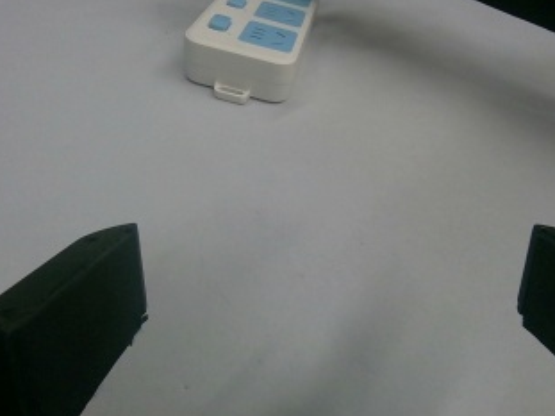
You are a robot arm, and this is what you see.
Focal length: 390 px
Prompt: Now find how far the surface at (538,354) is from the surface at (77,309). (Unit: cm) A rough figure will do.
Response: It comes to 18 centimeters.

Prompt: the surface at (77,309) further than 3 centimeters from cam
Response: Yes.

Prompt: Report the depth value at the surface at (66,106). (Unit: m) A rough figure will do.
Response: Around 0.22 meters.

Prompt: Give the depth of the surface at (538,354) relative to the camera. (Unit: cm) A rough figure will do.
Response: That's 16 centimeters.

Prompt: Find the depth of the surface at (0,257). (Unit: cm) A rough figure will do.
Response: That's 15 centimeters.

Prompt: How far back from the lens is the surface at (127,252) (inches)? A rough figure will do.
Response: Depth: 3 inches.

